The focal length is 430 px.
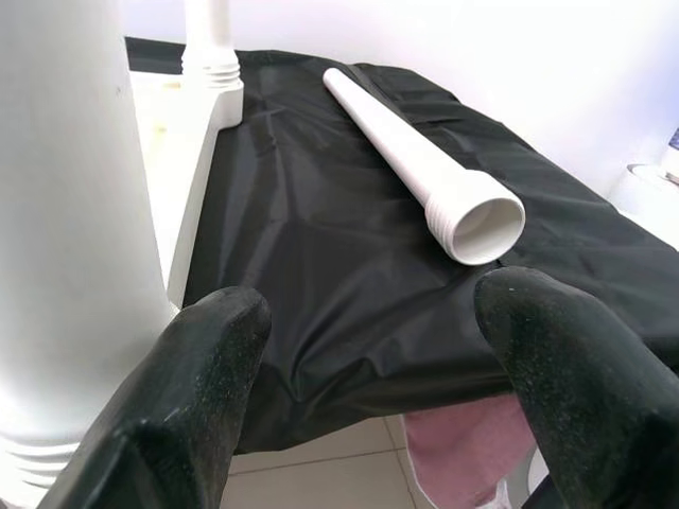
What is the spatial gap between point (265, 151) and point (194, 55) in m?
0.10

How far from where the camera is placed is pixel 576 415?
0.221 ft

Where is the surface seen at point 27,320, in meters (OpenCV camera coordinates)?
(-0.055, 0.013, 0.075)

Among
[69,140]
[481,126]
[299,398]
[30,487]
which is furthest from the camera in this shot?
[481,126]

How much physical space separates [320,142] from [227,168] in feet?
0.30

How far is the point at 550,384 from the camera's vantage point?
0.07 m

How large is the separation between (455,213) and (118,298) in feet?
0.57

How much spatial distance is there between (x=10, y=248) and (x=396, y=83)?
56.4 cm

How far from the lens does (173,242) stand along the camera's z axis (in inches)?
7.50

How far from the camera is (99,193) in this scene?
0.07 meters

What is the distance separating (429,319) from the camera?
0.20 metres

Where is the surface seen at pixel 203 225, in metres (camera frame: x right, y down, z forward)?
(-0.076, -0.011, 0.237)

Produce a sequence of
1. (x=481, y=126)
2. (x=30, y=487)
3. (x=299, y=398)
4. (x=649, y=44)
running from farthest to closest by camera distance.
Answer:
(x=649, y=44), (x=481, y=126), (x=299, y=398), (x=30, y=487)

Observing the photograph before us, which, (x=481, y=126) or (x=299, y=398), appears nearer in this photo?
(x=299, y=398)

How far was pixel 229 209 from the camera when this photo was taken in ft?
0.84

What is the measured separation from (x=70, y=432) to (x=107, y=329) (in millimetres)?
27

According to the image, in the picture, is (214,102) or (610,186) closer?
(214,102)

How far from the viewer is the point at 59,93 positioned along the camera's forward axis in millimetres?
62

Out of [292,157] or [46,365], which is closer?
[46,365]

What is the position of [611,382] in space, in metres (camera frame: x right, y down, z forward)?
(0.038, 0.019, 0.060)

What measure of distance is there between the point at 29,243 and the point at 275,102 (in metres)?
0.40

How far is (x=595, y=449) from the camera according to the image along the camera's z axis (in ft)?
0.21

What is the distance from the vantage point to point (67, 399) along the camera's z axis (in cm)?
8.8
